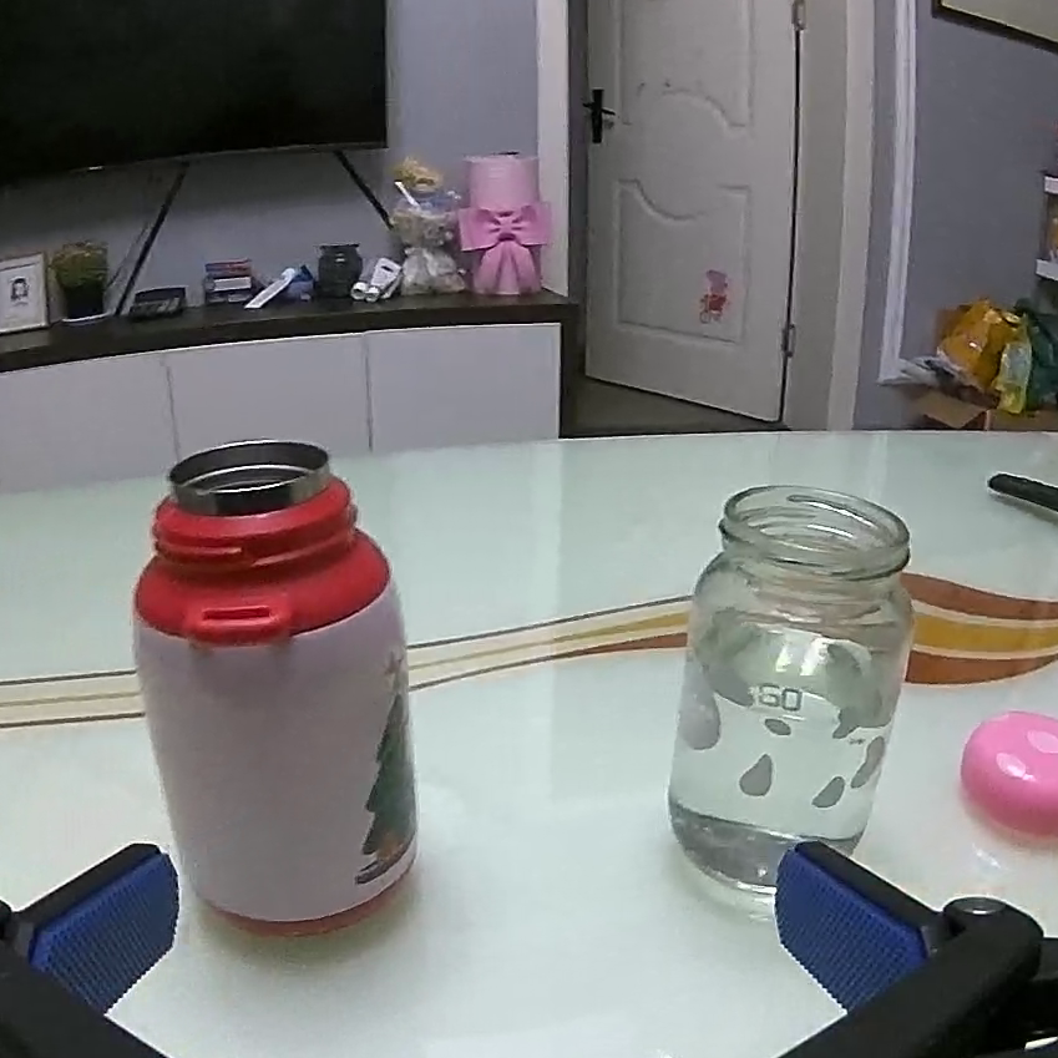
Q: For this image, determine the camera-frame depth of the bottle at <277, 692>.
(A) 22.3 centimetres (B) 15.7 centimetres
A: (A)
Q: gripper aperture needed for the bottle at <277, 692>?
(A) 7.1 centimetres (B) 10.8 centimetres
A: (A)
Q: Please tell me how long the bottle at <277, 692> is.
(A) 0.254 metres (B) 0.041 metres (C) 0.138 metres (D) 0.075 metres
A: (C)
